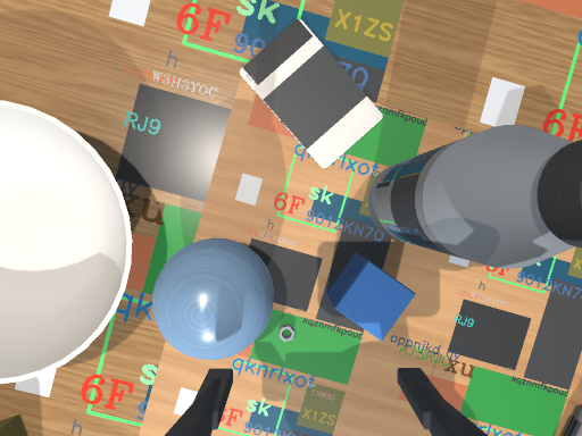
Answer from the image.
1. How far back from the lens is the card at pixel (310, 93) (meters)? Return JSON.
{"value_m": 0.219}
2. Of the ball at pixel (213, 299) and the bottle at pixel (487, 198), which has the smaller depth? Return JSON.
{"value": "bottle"}
3. Could you check if the bowl at pixel (55, 243) is closer to the camera than 0.3 metres? Return JSON.
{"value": true}
4. How far into the scene is the cube at pixel (370, 296), counting from the camera (meters)? Return JSON.
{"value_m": 0.191}
